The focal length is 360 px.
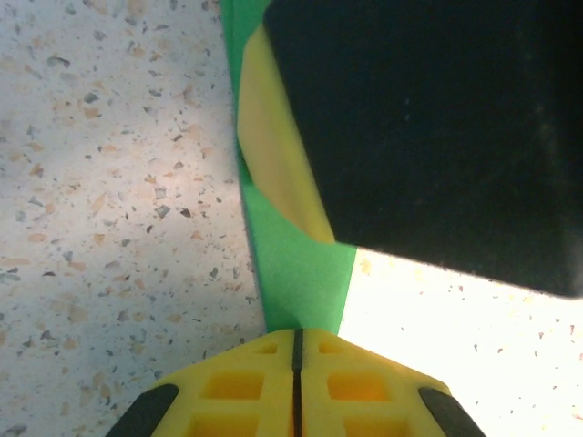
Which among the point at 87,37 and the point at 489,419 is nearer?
the point at 87,37

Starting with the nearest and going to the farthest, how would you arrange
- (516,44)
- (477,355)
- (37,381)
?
1. (516,44)
2. (37,381)
3. (477,355)

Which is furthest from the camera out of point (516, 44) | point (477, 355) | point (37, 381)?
point (477, 355)

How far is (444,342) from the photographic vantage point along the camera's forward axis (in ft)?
0.347

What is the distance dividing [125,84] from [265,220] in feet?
0.158

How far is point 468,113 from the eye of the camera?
0.131ft

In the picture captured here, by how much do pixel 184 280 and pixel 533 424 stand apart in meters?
0.118

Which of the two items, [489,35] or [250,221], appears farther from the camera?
[250,221]

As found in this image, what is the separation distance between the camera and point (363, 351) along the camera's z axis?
0.076 metres

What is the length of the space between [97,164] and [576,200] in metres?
0.091

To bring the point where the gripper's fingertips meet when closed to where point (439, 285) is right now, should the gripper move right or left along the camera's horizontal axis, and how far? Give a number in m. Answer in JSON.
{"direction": "right", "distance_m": 0.043}

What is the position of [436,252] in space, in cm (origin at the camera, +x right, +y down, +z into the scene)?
(2.0, 0.5, 4.8)

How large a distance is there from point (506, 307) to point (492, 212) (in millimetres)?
87

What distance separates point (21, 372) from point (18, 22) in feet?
0.264

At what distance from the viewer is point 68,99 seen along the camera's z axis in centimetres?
8.3

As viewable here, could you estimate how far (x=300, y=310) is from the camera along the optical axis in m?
0.094

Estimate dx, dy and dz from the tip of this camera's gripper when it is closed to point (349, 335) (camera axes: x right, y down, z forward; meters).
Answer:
(0.015, -0.002, 0.005)

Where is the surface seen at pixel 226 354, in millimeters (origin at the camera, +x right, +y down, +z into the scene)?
(-14, 29, 75)

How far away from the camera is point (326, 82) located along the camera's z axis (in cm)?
4.9

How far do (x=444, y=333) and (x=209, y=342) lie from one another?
0.069 metres

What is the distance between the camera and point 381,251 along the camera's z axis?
0.053 m

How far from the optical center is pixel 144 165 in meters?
0.087

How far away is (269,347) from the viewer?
79 mm

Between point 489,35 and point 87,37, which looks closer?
point 489,35

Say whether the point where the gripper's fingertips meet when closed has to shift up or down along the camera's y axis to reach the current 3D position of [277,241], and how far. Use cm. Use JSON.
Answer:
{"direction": "up", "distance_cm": 2.8}

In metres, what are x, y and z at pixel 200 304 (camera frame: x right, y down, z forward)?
(-0.023, 0.022, 0.089)

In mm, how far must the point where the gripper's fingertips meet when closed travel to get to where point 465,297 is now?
55
